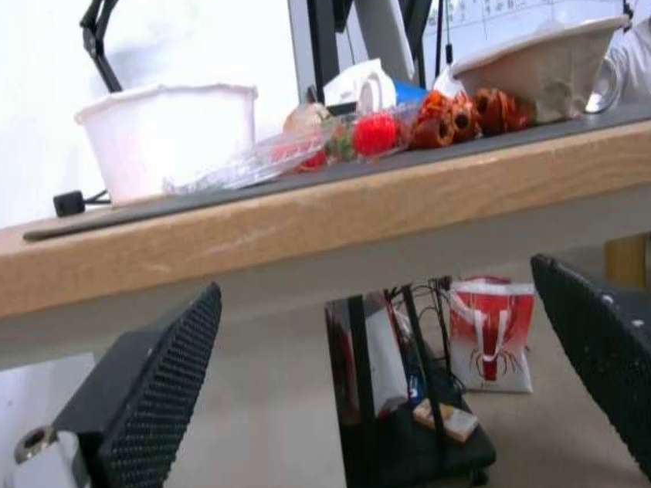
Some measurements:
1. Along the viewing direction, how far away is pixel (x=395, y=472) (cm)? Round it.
That's 102 centimetres.
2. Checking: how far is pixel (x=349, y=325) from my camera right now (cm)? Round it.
The camera is 111 centimetres from pixel (x=349, y=325).
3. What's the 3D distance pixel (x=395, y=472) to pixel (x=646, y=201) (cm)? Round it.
Around 93 centimetres, point to point.
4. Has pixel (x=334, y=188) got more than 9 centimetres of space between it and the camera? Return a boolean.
True
